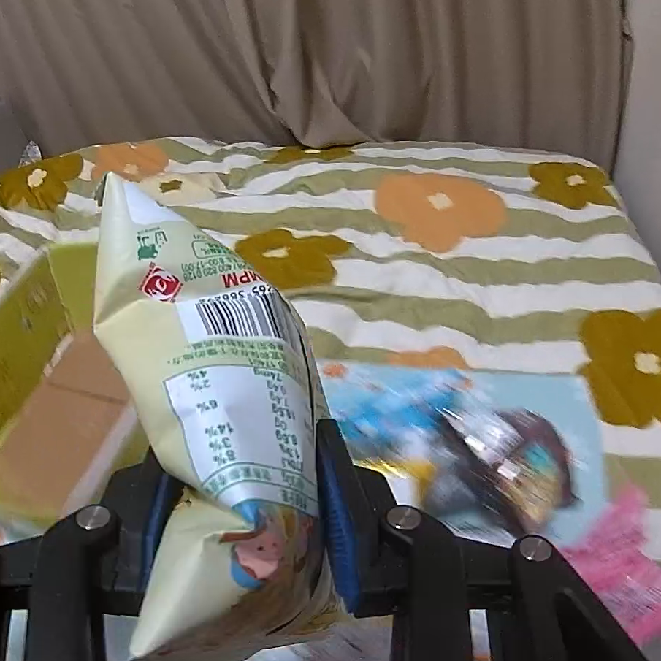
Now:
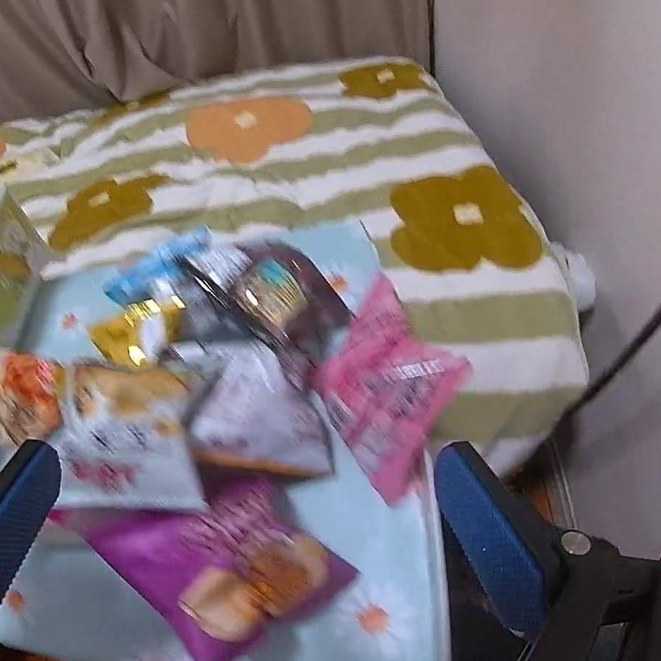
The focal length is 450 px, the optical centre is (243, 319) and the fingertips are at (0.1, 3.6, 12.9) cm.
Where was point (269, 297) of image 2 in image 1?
[533, 488]
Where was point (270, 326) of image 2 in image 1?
[525, 519]
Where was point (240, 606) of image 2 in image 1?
out of view
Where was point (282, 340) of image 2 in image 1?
[532, 535]
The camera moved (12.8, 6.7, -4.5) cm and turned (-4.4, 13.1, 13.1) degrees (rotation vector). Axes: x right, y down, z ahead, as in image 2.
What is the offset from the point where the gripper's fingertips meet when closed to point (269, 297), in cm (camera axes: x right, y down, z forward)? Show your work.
Match in image 1: (533, 488)
Lens distortion: too large to triangulate
Depth by eye ≈ 32.3 cm
Right of the camera = (x - centre x) · depth / focal length = (269 - 243) · 32.3 / 450 = 1.9 cm
Down from the camera = (y - centre y) · depth / focal length = (297 - 319) · 32.3 / 450 = -1.6 cm
From the fingertips = (right, down, depth) - fingertips = (1.9, -1.6, 32.3) - (0.1, 3.6, 12.9) = (1.8, -5.2, 19.4) cm
Would closing now pinch that exact spot? no
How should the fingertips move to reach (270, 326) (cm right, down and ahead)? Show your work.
Match in image 1: (525, 519)
Lens distortion: too large to triangulate
Depth by eye ≈ 31.5 cm
Right of the camera = (x - centre x) · depth / focal length = (270 - 243) · 31.5 / 450 = 1.9 cm
Down from the camera = (y - centre y) · depth / focal length = (326 - 319) · 31.5 / 450 = 0.5 cm
From the fingertips = (right, down, depth) - fingertips = (1.9, 0.5, 31.5) - (0.1, 3.6, 12.9) = (1.8, -3.1, 18.6) cm
Would closing now pinch that exact spot? no
